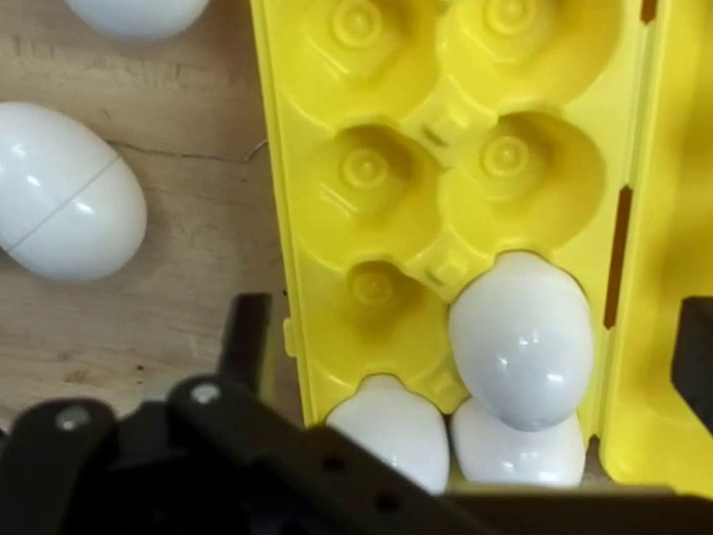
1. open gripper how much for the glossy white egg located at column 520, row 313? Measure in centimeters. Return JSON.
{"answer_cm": 4.7}
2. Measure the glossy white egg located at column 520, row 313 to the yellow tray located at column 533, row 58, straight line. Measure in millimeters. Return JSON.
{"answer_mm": 77}
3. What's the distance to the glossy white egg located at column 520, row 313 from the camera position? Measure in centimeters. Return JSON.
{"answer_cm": 22.6}
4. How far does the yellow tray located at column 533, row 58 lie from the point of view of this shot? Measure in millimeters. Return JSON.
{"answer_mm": 226}
